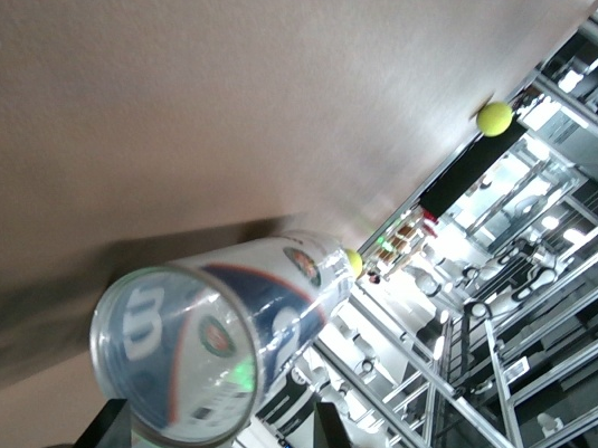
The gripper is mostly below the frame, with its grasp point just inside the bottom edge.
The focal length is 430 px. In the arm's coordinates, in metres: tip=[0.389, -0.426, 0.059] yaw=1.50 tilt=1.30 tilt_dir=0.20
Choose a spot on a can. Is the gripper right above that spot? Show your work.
Can: at (195, 334)
Where the gripper would land: (219, 432)
Error right in the image ≈ 0.019 m (measured in the arm's xy plane; from this camera angle, the point appears left of the landing spot)
Error up in the image ≈ -0.011 m (measured in the arm's xy plane; from this camera angle, the point appears above the landing spot)
Image right, in the arm's axes = (cos(yaw), sin(yaw)) = (cos(1.50), sin(1.50)) = (0.071, 0.997)
Image up, in the arm's axes = (-sin(yaw), cos(yaw)) = (-0.997, 0.071)
Move = error right × image right + error up × image up = 0.019 × (0.071, 0.997) + (-0.011) × (-0.997, 0.071) = (0.012, 0.018) m
New position = tip + move = (0.389, -0.426) + (0.012, 0.018) = (0.401, -0.408) m
Length of the move = √(0.012² + 0.018²) = 0.022 m
Lined up (within 0.02 m)? 0.022 ≥ 0.02, so no
